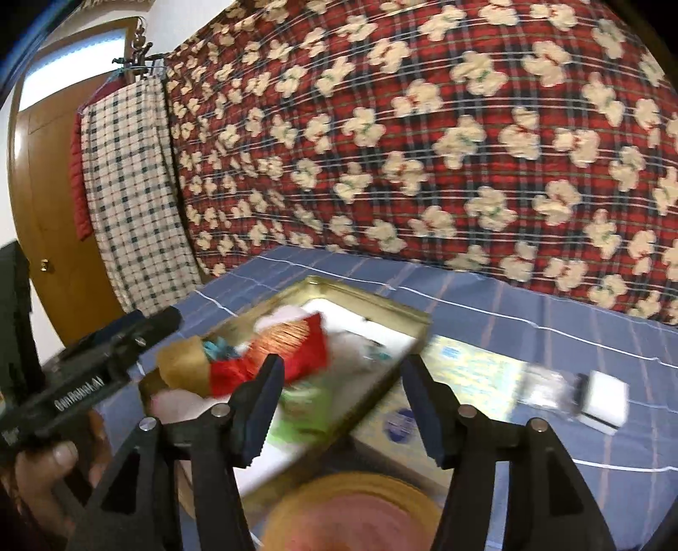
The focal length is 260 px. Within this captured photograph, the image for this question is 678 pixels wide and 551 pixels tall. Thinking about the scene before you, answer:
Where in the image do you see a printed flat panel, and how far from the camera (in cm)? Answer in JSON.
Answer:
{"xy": [471, 368], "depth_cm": 18.6}

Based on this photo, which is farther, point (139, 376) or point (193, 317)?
point (193, 317)

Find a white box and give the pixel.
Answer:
[606, 403]

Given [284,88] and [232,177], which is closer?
[284,88]

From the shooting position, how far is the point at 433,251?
0.431 metres

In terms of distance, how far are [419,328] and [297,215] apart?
421 mm

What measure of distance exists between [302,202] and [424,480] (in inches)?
20.90

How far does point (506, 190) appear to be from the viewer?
0.299m

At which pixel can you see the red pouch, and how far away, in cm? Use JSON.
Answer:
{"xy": [305, 343], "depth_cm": 17.7}

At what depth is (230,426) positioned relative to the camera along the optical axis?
70 millimetres

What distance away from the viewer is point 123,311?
0.802 metres

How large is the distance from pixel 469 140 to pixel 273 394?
377 millimetres

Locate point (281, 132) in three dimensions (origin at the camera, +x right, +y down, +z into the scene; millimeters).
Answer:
(-125, -330, 455)

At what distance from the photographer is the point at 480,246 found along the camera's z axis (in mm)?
374

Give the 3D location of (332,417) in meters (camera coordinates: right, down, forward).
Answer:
(-0.008, 0.102, 0.195)

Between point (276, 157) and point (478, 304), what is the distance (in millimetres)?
484

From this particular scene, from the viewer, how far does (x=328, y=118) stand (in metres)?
0.389

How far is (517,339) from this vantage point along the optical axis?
0.271 m

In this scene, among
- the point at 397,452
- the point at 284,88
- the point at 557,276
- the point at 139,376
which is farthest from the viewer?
the point at 284,88

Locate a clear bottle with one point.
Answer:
(546, 390)

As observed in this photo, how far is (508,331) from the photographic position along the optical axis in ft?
0.940
